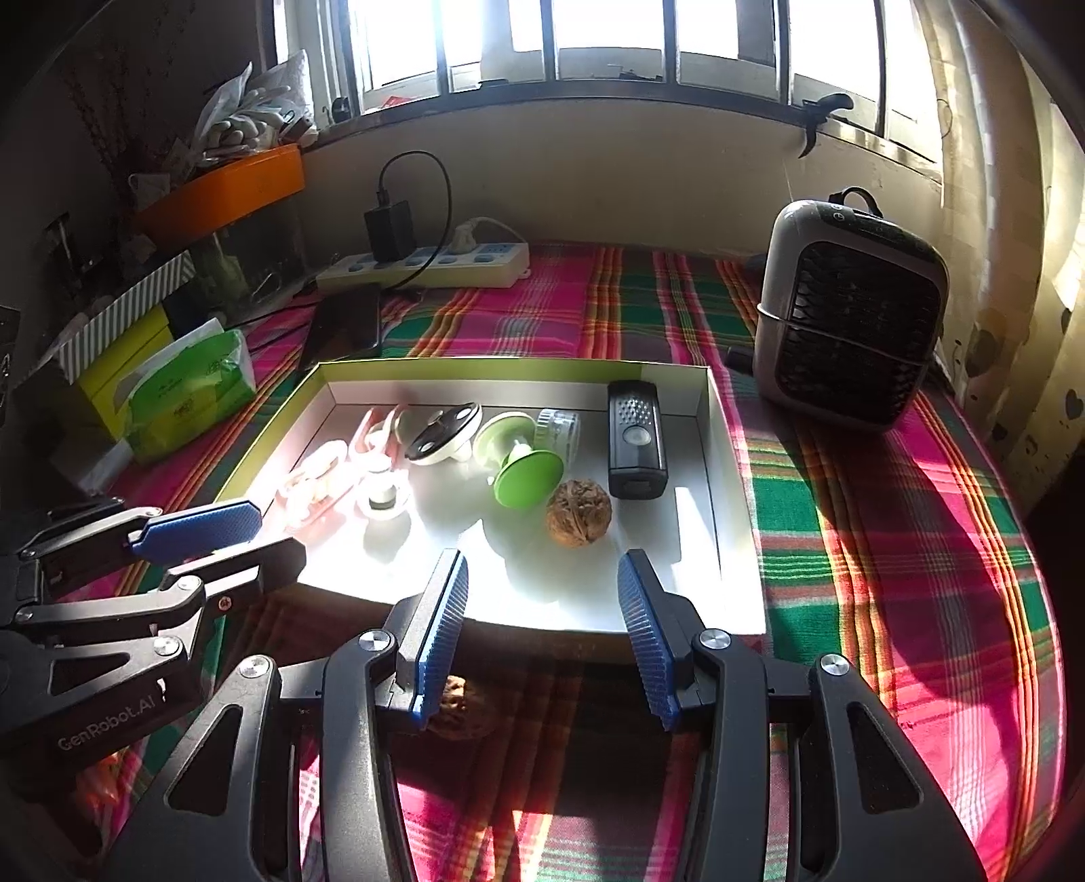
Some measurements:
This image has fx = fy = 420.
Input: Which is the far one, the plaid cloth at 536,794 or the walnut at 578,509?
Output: The walnut
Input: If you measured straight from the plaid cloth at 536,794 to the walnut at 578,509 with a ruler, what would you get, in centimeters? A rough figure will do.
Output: 11 centimeters
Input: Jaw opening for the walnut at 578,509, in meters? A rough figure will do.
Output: 0.03 meters
